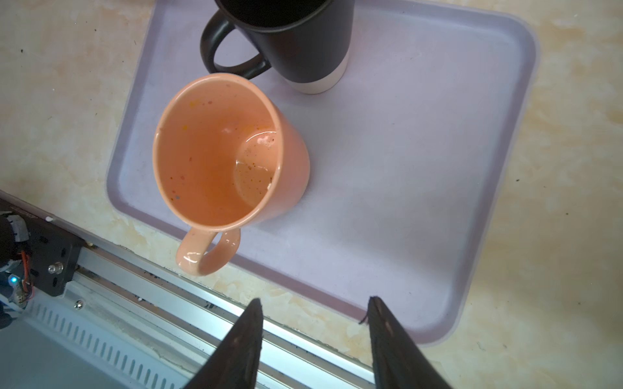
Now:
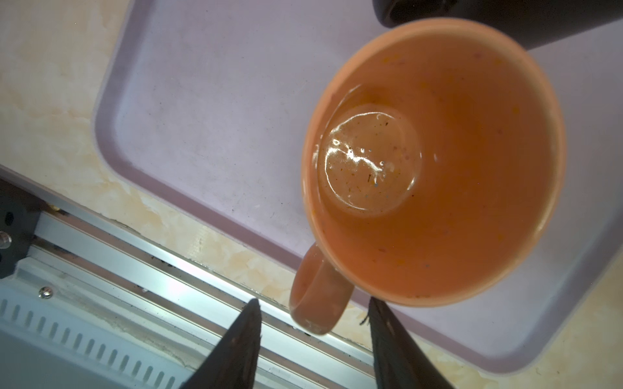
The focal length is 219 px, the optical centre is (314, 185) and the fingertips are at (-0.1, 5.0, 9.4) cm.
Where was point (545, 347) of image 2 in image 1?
[459, 310]
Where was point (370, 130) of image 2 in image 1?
[264, 147]
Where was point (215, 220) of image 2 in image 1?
[175, 232]
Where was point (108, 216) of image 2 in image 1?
[116, 243]
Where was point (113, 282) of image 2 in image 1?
[121, 295]
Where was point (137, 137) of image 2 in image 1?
[131, 186]
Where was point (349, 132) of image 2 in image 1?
[250, 152]
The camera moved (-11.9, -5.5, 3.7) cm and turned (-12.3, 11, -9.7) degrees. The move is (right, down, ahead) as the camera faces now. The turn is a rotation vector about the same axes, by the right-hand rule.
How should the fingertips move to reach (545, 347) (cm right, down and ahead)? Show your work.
In image 1: (459, 310)
Lens distortion: small
Without the rotation = (459, 310) rotated by (12.3, -11, 9.7) degrees = (380, 261)
Parallax in x = 380 - 545 = -165 px
Pixels from centre = 380 - 314 = 66 px
Depth = (focal length * move right - pixels from centre * move ahead) / parallax = (219 * (-11.9) - 66 * 3.7) / (-165) = (-2606.1 - 244.2) / (-165) = -2850.3 / (-165) = 17.3 cm
Right of the camera ~ 18.3 cm
Down from the camera ~ 12.1 cm
From the fingertips = (right, down, depth) - fingertips = (18.3, 12.1, 17.3) - (-0.1, 5.0, 9.4) = (18.4, 7.1, 7.9) cm
If I closed now, would that point be between the fingertips? no
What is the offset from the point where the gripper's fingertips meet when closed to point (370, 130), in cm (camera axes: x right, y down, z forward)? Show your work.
In image 1: (264, 147)
Lens distortion: small
Without the rotation = (264, 147) rotated by (12.3, -11, 9.7) degrees = (224, 78)
Parallax in x = 224 - 370 = -146 px
Pixels from centre = 224 - 314 = -90 px
Depth = (focal length * move right - pixels from centre * move ahead) / parallax = (219 * (-11.9) - (-90) * 3.7) / (-146) = (-2606.1 - (-333)) / (-146) = -2273.1 / (-146) = 15.6 cm
Right of the camera ~ 4.0 cm
Down from the camera ~ -3.7 cm
From the fingertips = (right, down, depth) - fingertips = (4.0, -3.7, 15.6) - (-0.1, 5.0, 9.4) = (4.1, -8.7, 6.2) cm
If I closed now, would that point be between the fingertips? no
